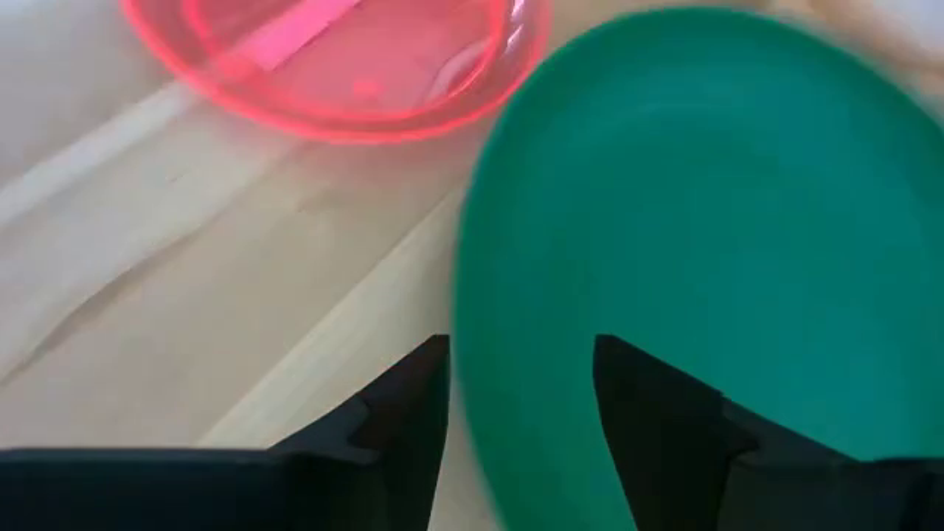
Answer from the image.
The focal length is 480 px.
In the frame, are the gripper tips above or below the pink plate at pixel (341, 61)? Below.
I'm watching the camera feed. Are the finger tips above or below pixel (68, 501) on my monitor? Above.
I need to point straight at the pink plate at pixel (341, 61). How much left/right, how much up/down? 6.1 cm to the left, 6.8 cm up.
